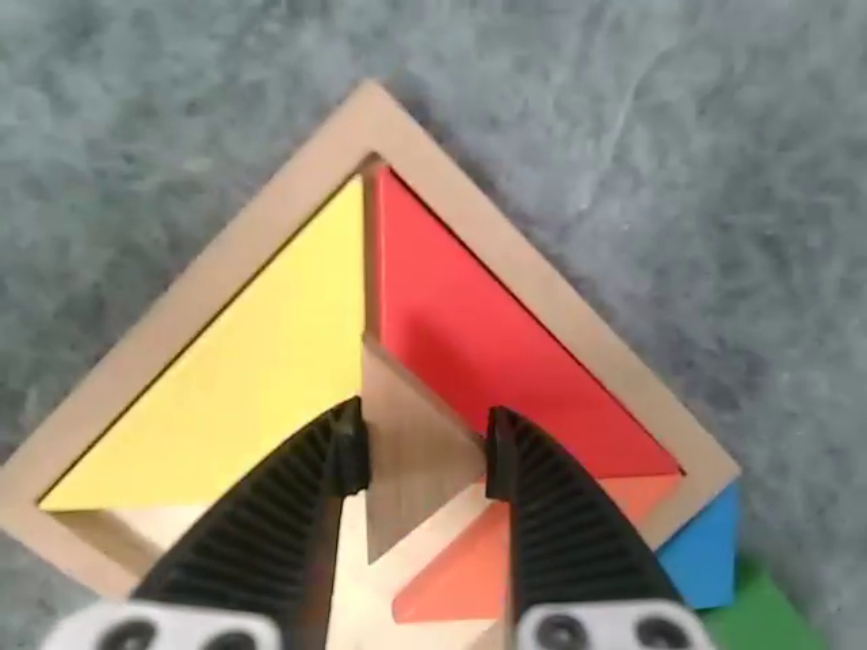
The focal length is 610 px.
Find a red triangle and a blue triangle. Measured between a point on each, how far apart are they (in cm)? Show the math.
Red triangle: at (453, 324), depth: about 12.7 cm
Blue triangle: at (696, 558), depth: about 14.9 cm
Offset across the image: about 8.2 cm
Depth offset = 14.9 - 12.7 = 2.2 cm
Total distance = sqrt(offset across the image^2 + depth offset^2) = sqrt(8.2^2 + 2.2^2) = 8.5 cm
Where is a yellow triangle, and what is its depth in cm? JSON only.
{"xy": [275, 362], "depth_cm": 12.6}
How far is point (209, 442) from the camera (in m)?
0.128
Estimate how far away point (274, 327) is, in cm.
12.5
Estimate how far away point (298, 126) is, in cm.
12.6
